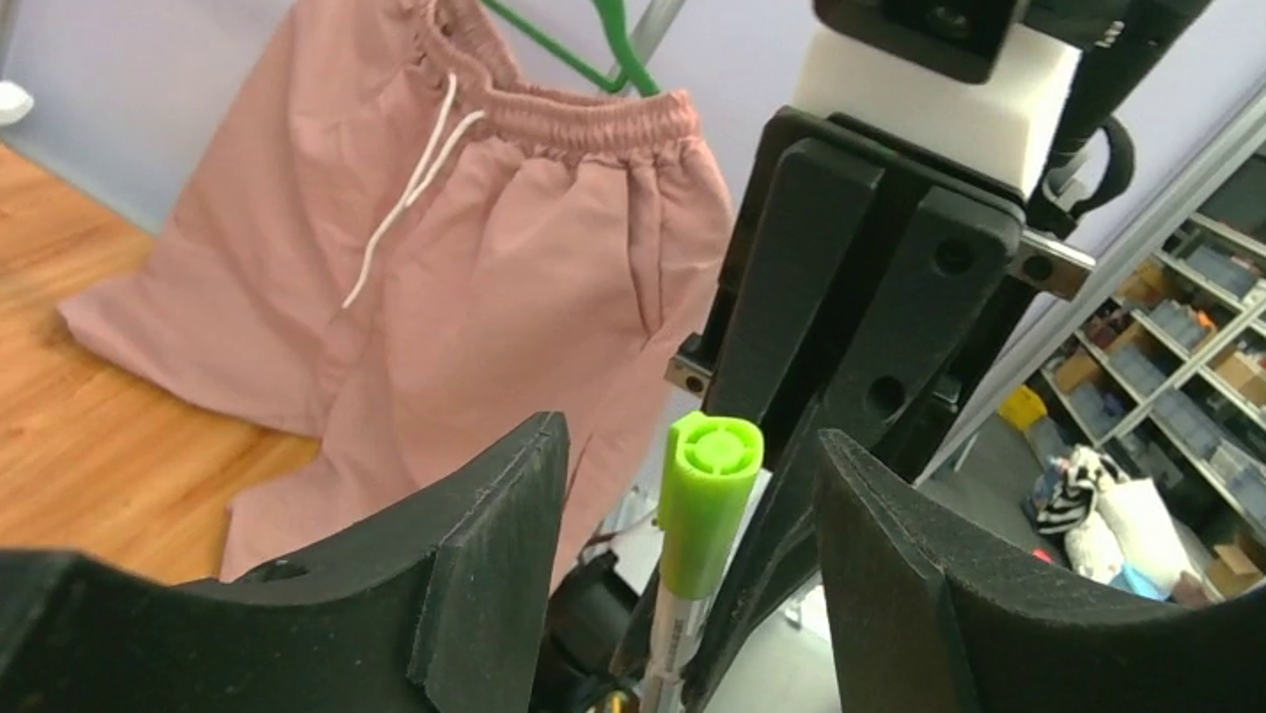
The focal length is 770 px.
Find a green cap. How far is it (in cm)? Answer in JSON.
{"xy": [715, 447], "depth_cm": 10.4}
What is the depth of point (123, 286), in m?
0.64
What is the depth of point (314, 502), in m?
0.58
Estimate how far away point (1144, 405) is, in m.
4.58
